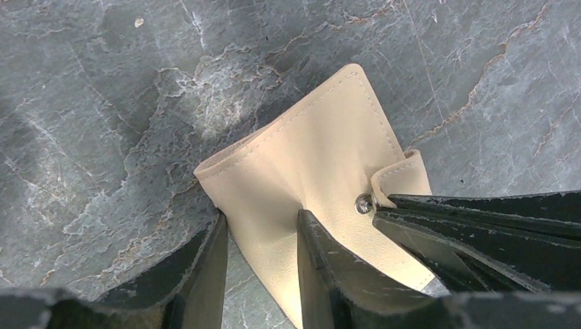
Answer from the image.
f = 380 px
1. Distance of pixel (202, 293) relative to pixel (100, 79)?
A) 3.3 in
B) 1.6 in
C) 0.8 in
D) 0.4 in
A) 3.3 in
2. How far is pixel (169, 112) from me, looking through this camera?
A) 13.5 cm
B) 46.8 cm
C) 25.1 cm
A) 13.5 cm
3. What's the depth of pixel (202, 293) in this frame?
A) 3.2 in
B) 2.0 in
A) 3.2 in
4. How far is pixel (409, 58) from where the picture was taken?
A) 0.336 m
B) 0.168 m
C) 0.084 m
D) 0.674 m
B) 0.168 m
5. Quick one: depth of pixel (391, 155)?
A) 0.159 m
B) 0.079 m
A) 0.159 m
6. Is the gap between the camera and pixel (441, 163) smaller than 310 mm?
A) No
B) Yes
B) Yes
